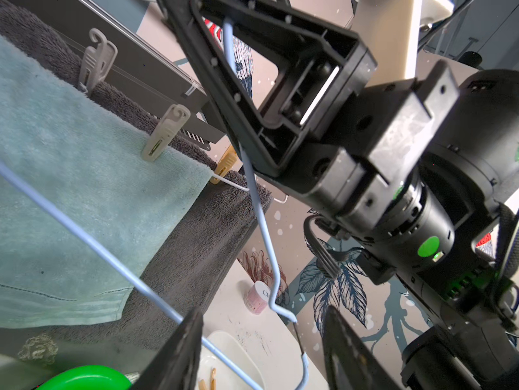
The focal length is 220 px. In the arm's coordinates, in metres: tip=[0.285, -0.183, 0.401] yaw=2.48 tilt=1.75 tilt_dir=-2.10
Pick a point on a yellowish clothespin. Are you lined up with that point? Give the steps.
Yellowish clothespin: pixel (175, 117)
Spot straight below the gripper: (262, 314)
Offset right in the image ≈ -0.108 m
Offset up in the image ≈ 0.114 m
Image right, in the arm's axes = (cos(yaw), sin(yaw)) = (cos(2.48), sin(2.48)) = (-0.789, 0.614)
Image up, in the arm's axes = (-sin(yaw), cos(yaw)) = (-0.614, -0.789)
Move = offset right · image right + offset up · image up = -0.108 · (-0.789, 0.614) + 0.114 · (-0.614, -0.789) = (0.015, -0.156) m
New position = tip + move = (0.285, -0.183) + (0.015, -0.156) = (0.300, -0.339) m
Distance to move = √(0.015² + (-0.156)²) = 0.157 m
Lined up (within 0.02 m)? 0.157 ≥ 0.02, so no
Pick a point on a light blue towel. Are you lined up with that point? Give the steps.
Light blue towel: pixel (28, 278)
Spot straight below the gripper: (262, 314)
Offset right in the image ≈ -0.160 m
Offset up in the image ≈ 0.128 m
Image right, in the arm's axes = (cos(yaw), sin(yaw)) = (cos(2.48), sin(2.48)) = (-0.789, 0.614)
Image up, in the arm's axes = (-sin(yaw), cos(yaw)) = (-0.614, -0.789)
Move = offset right · image right + offset up · image up = -0.160 · (-0.789, 0.614) + 0.128 · (-0.614, -0.789) = (0.048, -0.199) m
New position = tip + move = (0.285, -0.183) + (0.048, -0.199) = (0.333, -0.382) m
Distance to move = √(0.048² + (-0.199)²) = 0.205 m
Lined up (within 0.02 m)? 0.205 ≥ 0.02, so no
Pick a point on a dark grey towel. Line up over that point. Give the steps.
Dark grey towel: pixel (186, 271)
Spot straight below the gripper: (262, 314)
Offset right in the image ≈ -0.021 m
Offset up in the image ≈ 0.203 m
Image right, in the arm's axes = (cos(yaw), sin(yaw)) = (cos(2.48), sin(2.48)) = (-0.789, 0.614)
Image up, in the arm's axes = (-sin(yaw), cos(yaw)) = (-0.614, -0.789)
Move = offset right · image right + offset up · image up = -0.021 · (-0.789, 0.614) + 0.203 · (-0.614, -0.789) = (-0.108, -0.173) m
New position = tip + move = (0.285, -0.183) + (-0.108, -0.173) = (0.177, -0.356) m
Distance to move = √((-0.108)² + (-0.173)²) = 0.204 m
Already lined up (within 0.02 m)? 0.204 ≥ 0.02, so no
